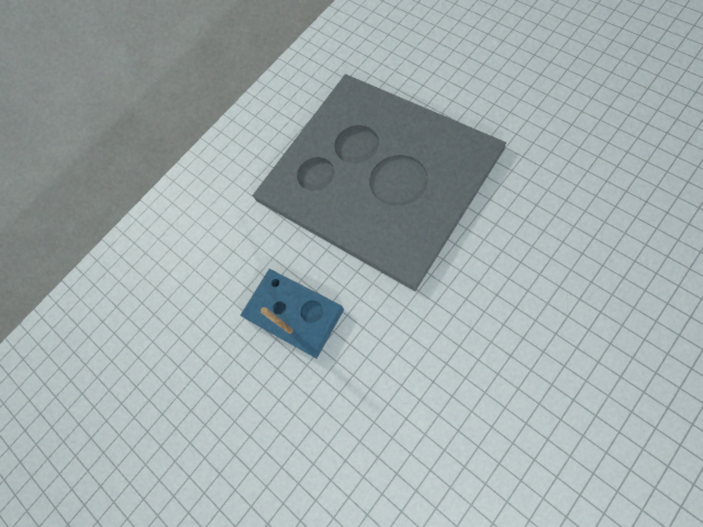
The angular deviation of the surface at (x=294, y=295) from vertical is 90 degrees.
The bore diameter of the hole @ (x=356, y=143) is 4 centimeters.
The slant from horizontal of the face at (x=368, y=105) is 0 degrees.
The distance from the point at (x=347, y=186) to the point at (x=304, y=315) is 13 centimeters.
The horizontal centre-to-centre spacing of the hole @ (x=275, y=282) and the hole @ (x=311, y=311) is 4 centimeters.
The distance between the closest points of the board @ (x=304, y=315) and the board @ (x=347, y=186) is 5 centimeters.
